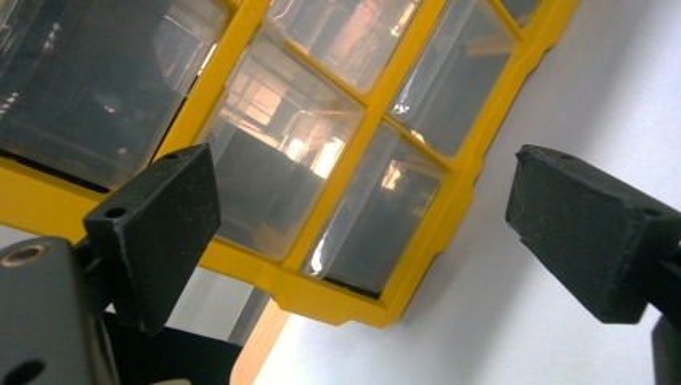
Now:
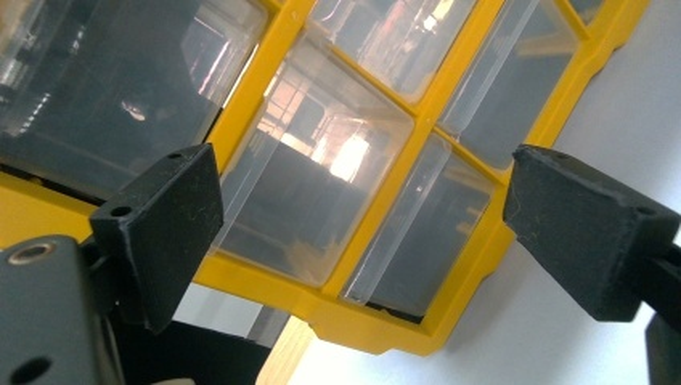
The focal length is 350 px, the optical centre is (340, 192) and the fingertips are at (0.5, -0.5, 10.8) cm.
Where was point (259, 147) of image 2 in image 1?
[219, 131]
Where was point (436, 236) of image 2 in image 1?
[390, 218]
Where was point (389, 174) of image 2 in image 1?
[342, 159]
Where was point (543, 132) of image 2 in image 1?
[486, 122]
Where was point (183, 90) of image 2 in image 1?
[153, 83]
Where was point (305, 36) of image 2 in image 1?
[262, 31]
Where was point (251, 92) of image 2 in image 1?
[212, 81]
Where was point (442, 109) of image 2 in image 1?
[391, 100]
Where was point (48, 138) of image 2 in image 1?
[24, 125]
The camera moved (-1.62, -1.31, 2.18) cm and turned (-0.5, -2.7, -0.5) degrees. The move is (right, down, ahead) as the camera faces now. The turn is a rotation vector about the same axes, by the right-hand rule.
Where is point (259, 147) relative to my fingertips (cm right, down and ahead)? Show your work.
Same point in image 1: (219, 131)
Lens distortion: small
With the camera's turn undone = (219, 131) rotated by (0.5, 2.7, 0.5) degrees = (238, 128)
Disparity in x = 238 - 259 = -21 px
Pixels from centre = 238 - 340 = -102 px
Depth = (focal length · move right - pixels from centre · move ahead) / disparity = (350 · (-1.62) - (-102) · 2.18) / (-21) = (-567 - (-222.36)) / (-21) = -344.64 / (-21) = 16.4 cm
Right of the camera = (x - centre x) · depth / focal length = (259 - 340) · 16.4 / 350 = -3.8 cm
Down from the camera = (y - centre y) · depth / focal length = (147 - 192) · 16.4 / 350 = -2.1 cm
From the fingertips = (right, down, depth) - fingertips = (-3.8, -2.1, 16.4) - (0.5, -0.5, 10.8) = (-4.3, -1.6, 5.6) cm
Between the fingers? no
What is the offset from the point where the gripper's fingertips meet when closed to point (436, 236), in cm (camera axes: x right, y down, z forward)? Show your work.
Same point in image 1: (390, 218)
Lens distortion: small
With the camera's turn undone = (390, 218) rotated by (0.5, 2.7, 0.5) degrees = (407, 216)
Disparity in x = 407 - 436 = -29 px
Pixels from centre = 407 - 340 = 67 px
Depth = (focal length · move right - pixels from centre · move ahead) / disparity = (350 · (-1.62) - 67 · 2.18) / (-29) = (-567 - 146.06) / (-29) = -713.06 / (-29) = 24.6 cm
Right of the camera = (x - centre x) · depth / focal length = (436 - 340) · 24.6 / 350 = 6.7 cm
Down from the camera = (y - centre y) · depth / focal length = (236 - 192) · 24.6 / 350 = 3.1 cm
From the fingertips = (right, down, depth) - fingertips = (6.7, 3.1, 24.6) - (0.5, -0.5, 10.8) = (6.2, 3.6, 13.8) cm
Between the fingers? no
